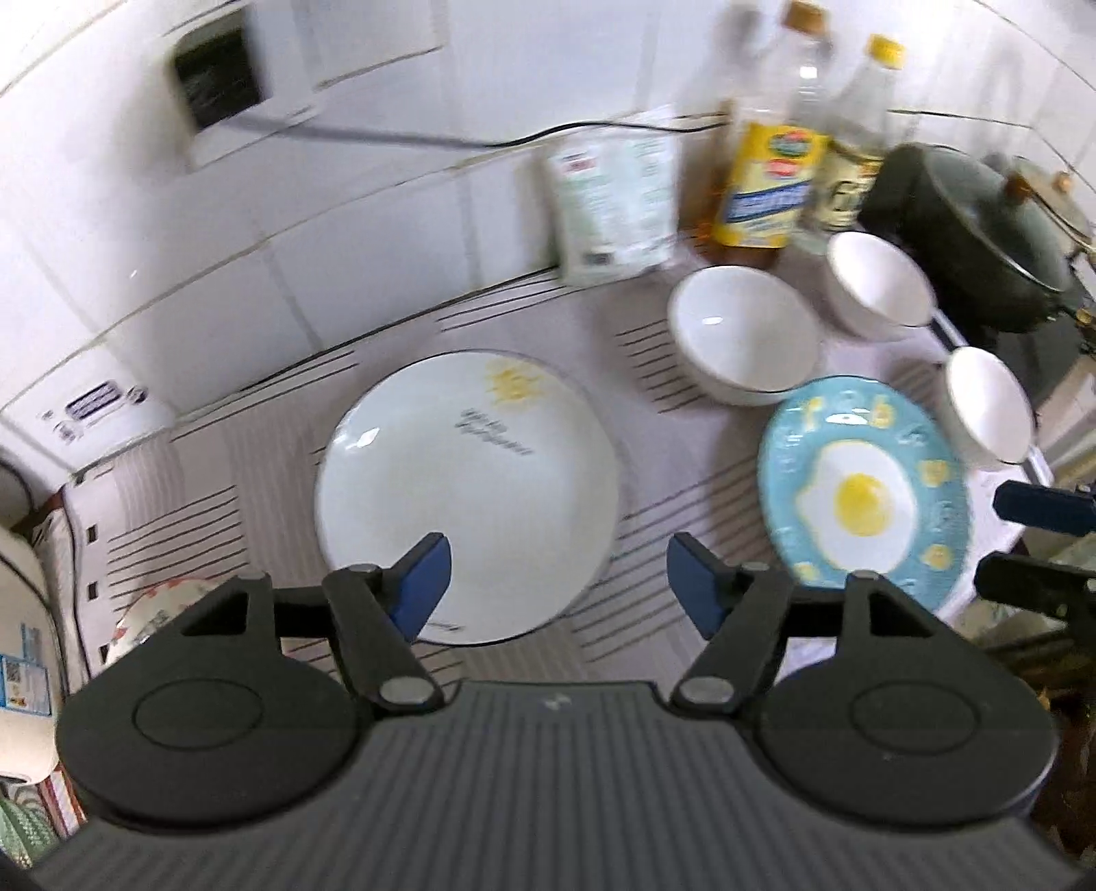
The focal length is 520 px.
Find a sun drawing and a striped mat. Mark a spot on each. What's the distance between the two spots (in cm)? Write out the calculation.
Sun drawing: at (515, 385), depth ~ 37.0 cm
Striped mat: at (227, 521), depth ~ 35.6 cm
Offset across the image ~ 26.3 cm
Depth offset = 37.0 - 35.6 = 1.4 cm
Total distance = sqrt(offset across the image**2 + depth offset**2) = sqrt(26.3**2 + 1.4**2) = 26.3 cm
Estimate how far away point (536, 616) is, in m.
0.297
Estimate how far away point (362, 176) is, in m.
0.322
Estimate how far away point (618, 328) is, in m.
0.437
